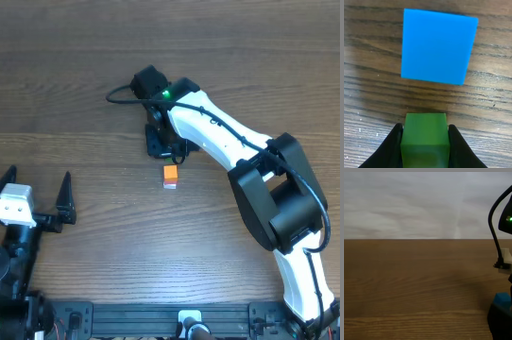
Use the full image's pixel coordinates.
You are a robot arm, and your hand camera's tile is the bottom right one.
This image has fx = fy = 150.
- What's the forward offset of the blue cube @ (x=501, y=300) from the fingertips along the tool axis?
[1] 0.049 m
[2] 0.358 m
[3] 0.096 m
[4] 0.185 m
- [4] 0.185 m
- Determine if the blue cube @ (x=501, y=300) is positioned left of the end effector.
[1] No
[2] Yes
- [1] No
